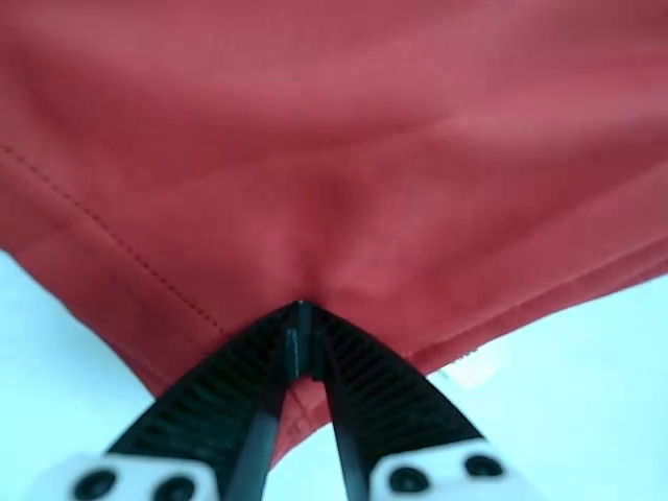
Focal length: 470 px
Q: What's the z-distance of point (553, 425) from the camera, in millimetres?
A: 143
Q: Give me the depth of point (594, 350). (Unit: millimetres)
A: 130
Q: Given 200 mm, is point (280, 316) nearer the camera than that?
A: yes
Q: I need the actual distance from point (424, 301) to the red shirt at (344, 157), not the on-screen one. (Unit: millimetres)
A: 46
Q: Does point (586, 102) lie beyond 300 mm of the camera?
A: no
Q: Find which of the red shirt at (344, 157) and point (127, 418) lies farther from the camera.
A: point (127, 418)
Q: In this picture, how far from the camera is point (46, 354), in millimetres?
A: 121
